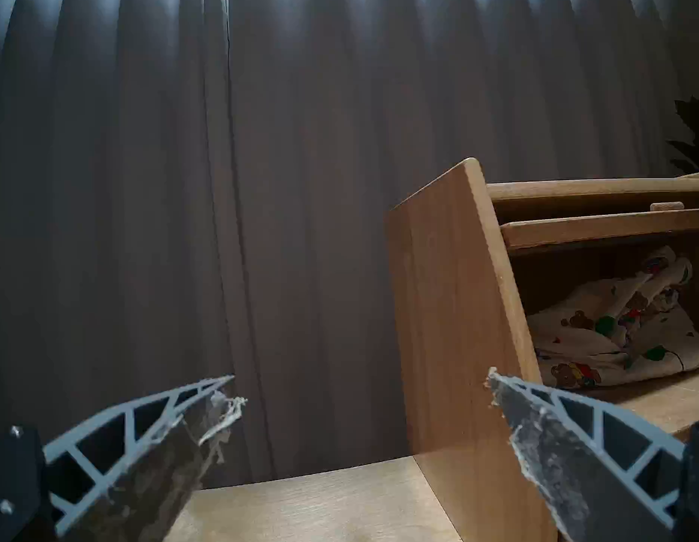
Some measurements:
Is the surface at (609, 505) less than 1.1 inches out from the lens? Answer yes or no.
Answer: no
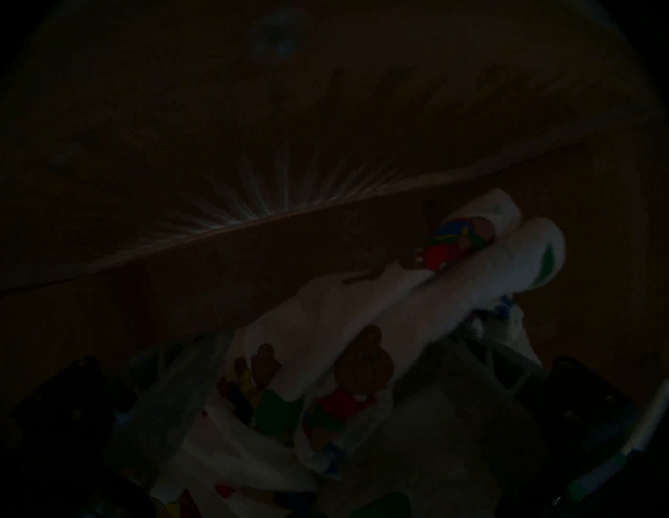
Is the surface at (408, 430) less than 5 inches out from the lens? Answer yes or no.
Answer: yes
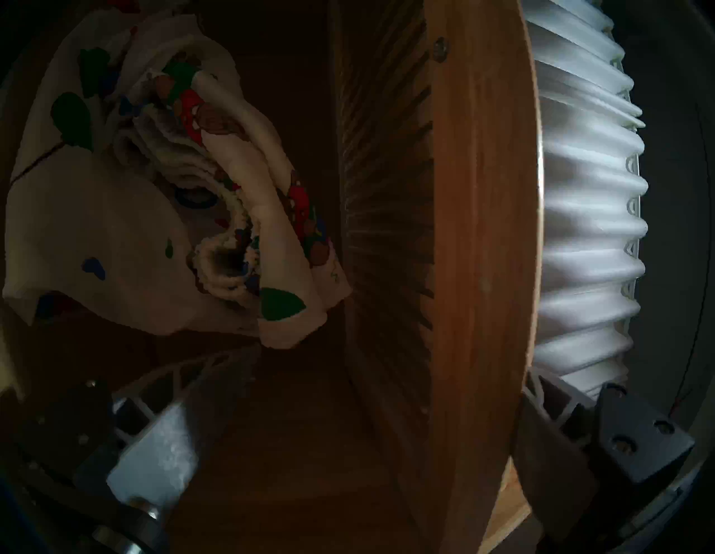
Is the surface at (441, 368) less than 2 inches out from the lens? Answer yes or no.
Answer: no
